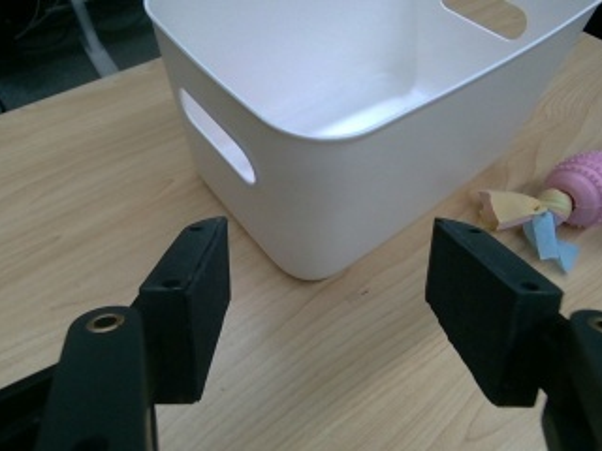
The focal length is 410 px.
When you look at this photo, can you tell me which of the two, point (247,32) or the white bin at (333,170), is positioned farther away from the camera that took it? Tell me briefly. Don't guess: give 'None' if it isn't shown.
Point (247,32) sits farther back.

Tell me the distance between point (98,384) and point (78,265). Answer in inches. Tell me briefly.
Roughly 11.0 inches in a straight line.

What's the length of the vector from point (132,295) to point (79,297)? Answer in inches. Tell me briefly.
Approximately 1.5 inches.

